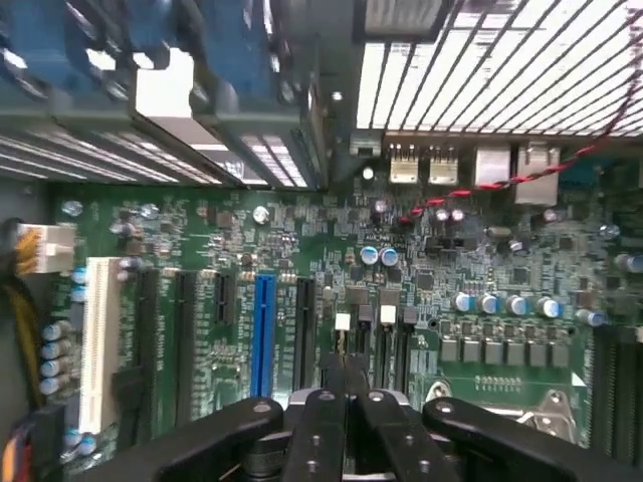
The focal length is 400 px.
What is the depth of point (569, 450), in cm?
8.2
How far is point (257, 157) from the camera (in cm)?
13.1
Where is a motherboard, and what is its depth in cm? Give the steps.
Position in the image: (472, 301)
Edge pixels: (54, 301), (604, 310)
Size in pixels = √((604 − 54)² + (310 − 301)²) = 550 px
Real size ≈ 28.1 cm
Distance = focal length × real size ÷ size in pixels = 400 × 28.1 ÷ 550 = 20.4 cm
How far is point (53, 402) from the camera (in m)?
0.207
